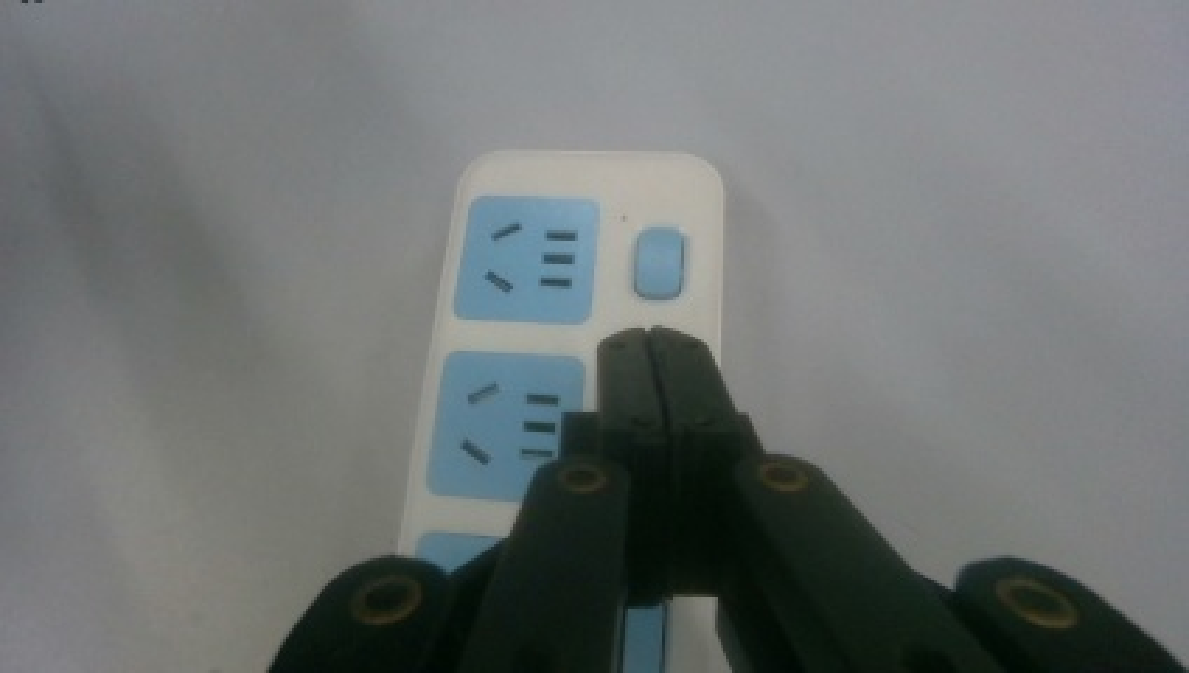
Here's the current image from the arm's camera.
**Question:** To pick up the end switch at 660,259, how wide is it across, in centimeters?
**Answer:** 1.1 centimeters

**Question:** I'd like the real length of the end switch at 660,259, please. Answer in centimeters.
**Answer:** 1.8 centimeters

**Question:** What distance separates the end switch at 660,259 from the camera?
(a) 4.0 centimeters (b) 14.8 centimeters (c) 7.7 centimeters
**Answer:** b

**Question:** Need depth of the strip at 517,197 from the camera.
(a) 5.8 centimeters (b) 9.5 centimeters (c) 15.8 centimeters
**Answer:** c

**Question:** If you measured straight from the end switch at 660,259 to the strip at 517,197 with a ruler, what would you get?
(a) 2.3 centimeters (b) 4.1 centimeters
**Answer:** b

